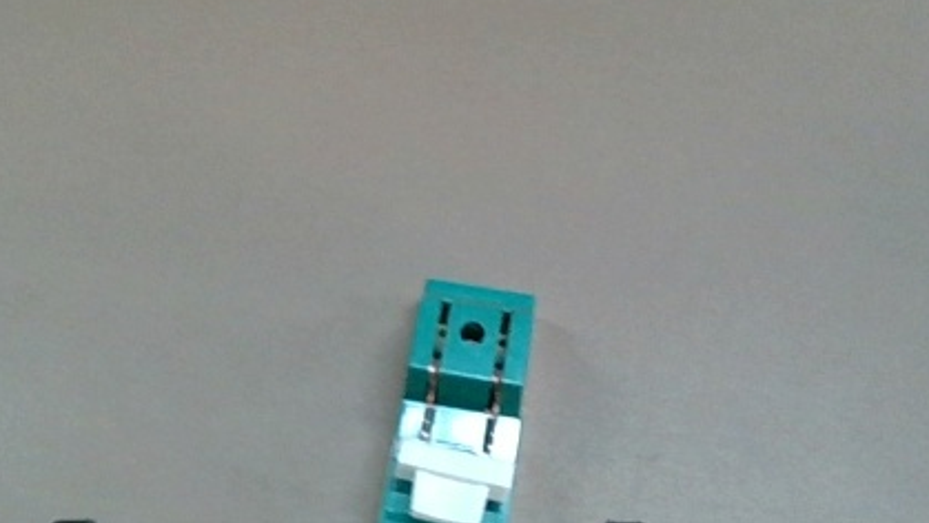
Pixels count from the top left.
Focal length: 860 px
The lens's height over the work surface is 32.7 cm.
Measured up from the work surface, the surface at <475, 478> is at 4.9 cm.
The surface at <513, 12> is 0.0 cm above the work surface.
